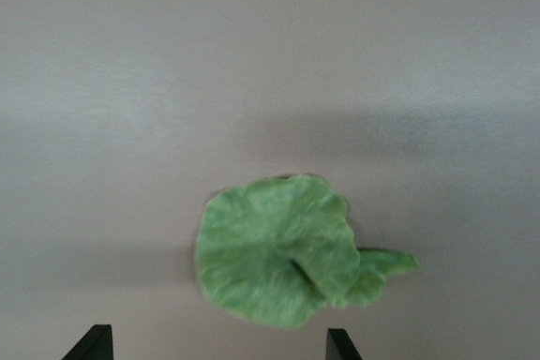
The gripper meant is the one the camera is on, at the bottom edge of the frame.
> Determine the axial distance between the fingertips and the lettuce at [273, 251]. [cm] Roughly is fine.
roughly 9 cm
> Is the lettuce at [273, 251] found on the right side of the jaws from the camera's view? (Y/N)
Y
